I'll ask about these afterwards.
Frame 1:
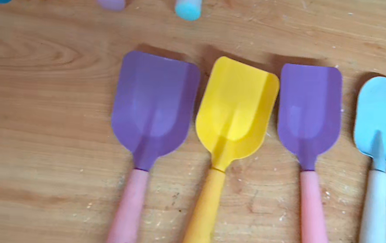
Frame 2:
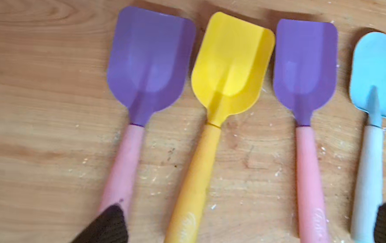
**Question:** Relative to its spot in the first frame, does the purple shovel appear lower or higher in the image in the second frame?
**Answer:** higher

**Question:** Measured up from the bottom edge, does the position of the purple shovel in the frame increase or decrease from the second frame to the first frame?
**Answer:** decrease

